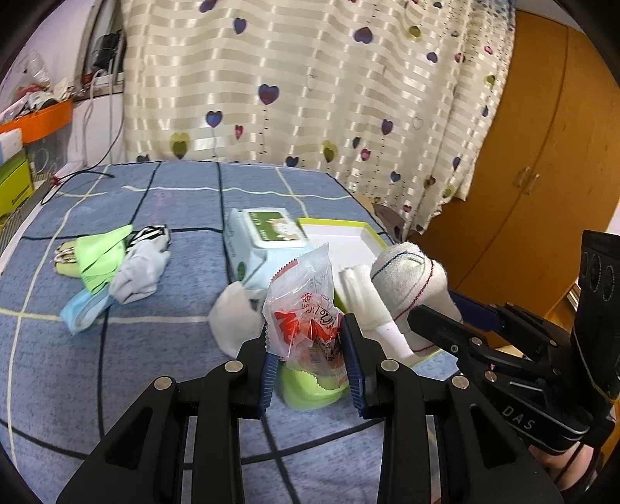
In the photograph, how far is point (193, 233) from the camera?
0.342 metres

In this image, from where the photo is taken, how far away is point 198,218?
374 millimetres

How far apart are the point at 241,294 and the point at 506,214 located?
1035 millimetres

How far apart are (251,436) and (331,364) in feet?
0.461

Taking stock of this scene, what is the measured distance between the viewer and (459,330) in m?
0.113

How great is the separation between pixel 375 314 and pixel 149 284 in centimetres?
27.9

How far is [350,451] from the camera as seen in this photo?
17.6 cm

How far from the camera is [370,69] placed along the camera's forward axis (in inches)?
20.87

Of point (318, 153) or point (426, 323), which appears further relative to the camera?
point (318, 153)

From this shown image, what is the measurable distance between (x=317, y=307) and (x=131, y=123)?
2.089 feet

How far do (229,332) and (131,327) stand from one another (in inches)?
5.00

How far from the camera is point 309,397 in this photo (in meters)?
0.170

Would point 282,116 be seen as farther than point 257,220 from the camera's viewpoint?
Yes

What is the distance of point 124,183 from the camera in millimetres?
388

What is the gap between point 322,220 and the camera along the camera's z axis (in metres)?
0.421

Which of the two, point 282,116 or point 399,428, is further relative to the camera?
point 282,116

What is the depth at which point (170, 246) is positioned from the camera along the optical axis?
0.308m

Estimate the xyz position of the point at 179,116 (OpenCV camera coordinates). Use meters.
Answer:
(-0.332, -0.371, 0.468)

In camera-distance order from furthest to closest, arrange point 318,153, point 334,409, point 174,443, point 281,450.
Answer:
point 318,153 → point 334,409 → point 281,450 → point 174,443

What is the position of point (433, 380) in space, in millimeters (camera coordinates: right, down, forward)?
(46, 44, 71)

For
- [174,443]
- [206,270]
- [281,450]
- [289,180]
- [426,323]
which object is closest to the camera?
[174,443]

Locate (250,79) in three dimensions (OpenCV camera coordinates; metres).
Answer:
(-0.159, -0.499, 0.506)

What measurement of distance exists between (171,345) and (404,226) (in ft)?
3.576
